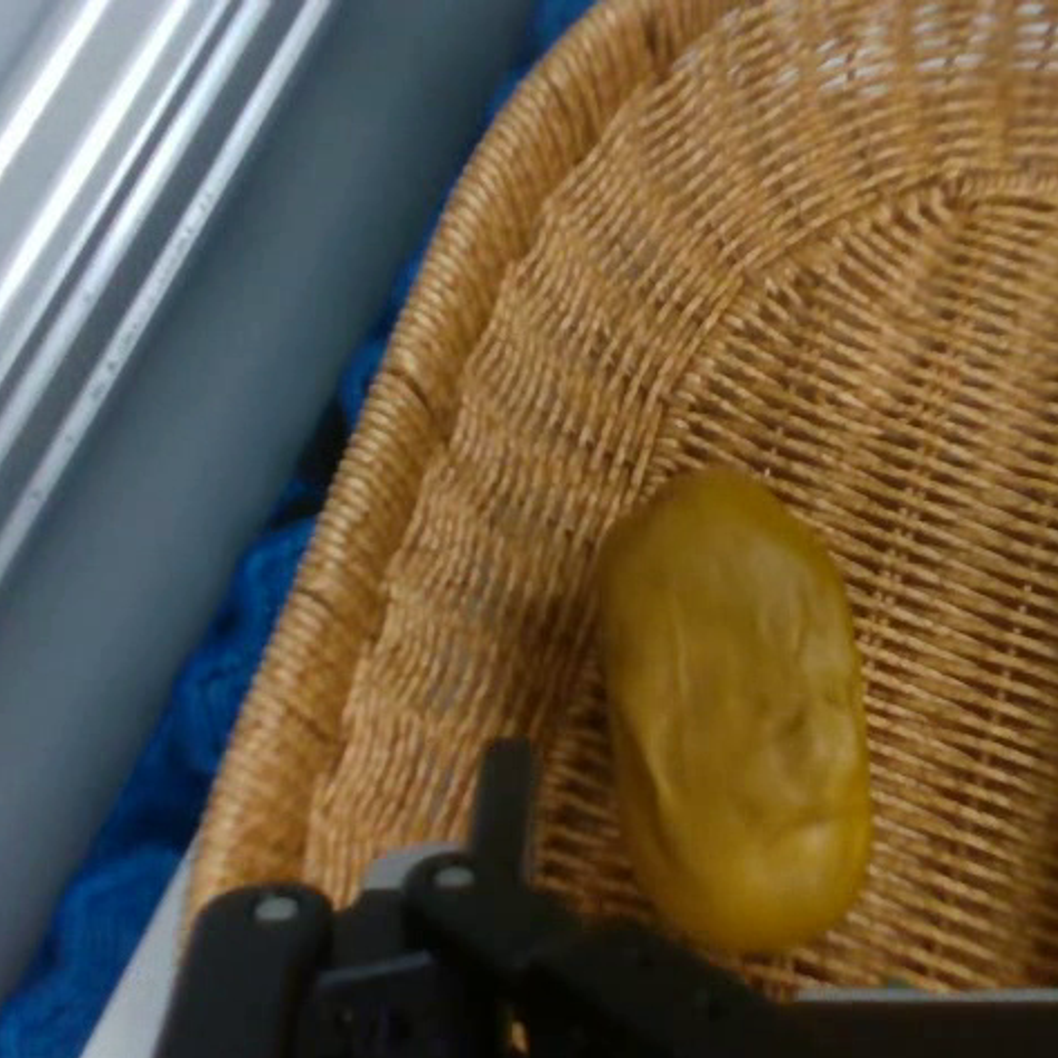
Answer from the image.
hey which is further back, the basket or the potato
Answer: the basket
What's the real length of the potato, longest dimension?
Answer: 3.5 inches
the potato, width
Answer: 1.8 inches
